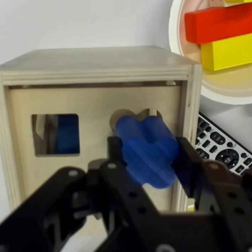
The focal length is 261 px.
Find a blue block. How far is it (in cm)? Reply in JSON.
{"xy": [148, 156], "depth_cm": 15.7}
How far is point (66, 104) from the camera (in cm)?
18.4
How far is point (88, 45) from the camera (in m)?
0.296
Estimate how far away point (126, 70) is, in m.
0.164
